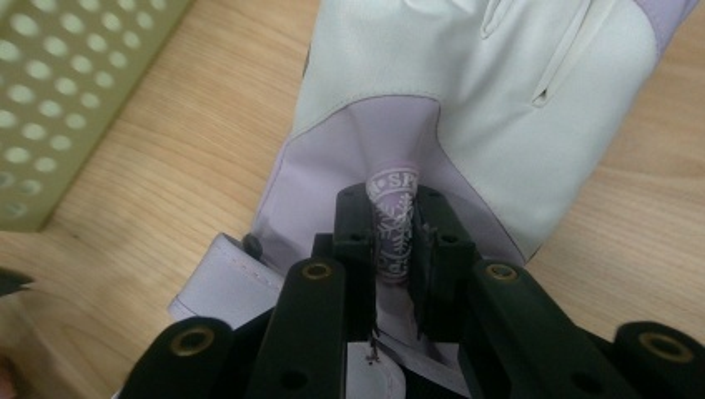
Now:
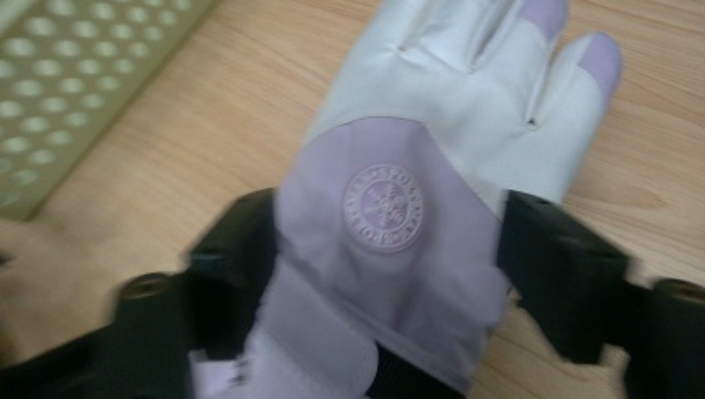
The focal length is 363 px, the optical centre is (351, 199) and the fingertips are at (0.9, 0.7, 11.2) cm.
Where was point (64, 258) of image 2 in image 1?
[82, 266]
